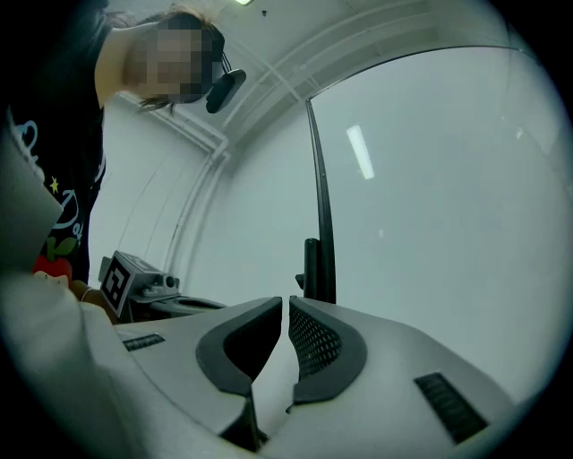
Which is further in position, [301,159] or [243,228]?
[243,228]

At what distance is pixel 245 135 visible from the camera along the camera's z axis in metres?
1.987

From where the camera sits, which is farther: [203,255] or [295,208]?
[203,255]

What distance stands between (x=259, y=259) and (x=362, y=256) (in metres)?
0.759

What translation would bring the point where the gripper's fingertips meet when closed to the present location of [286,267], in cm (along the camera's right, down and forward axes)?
(0.0, 14.0, 55.6)

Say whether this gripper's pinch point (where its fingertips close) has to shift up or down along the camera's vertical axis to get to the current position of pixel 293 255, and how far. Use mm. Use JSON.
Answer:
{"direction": "down", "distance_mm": 77}

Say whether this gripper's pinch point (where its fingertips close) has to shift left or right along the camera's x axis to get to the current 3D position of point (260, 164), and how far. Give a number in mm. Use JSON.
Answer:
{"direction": "left", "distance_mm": 285}

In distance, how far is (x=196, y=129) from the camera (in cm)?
137.0

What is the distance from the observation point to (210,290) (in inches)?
45.89

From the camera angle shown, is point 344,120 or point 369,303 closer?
point 369,303

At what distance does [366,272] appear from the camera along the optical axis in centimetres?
13.0

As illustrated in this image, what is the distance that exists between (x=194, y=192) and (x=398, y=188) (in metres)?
1.913

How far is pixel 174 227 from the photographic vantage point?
4.093 feet

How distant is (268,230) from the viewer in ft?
2.853

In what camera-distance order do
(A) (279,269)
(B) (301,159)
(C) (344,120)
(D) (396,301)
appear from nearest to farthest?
(D) (396,301), (C) (344,120), (A) (279,269), (B) (301,159)

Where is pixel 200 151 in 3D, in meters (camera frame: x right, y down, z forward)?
(-1.283, -1.145, 1.629)

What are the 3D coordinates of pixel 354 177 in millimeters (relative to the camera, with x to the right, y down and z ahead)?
(95, -74, 178)

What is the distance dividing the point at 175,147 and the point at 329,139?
2150 mm

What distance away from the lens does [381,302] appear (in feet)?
0.359

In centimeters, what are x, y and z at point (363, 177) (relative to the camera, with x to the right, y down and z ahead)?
(10.4, -7.1, 16.9)

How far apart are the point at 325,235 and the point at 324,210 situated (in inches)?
1.53

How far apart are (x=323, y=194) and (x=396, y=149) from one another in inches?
5.05

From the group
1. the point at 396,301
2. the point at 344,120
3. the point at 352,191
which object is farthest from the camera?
the point at 344,120

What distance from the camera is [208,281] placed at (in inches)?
49.95

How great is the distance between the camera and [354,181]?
0.576ft

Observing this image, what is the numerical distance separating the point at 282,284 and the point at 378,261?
587mm

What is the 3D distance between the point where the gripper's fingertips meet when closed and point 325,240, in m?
0.093
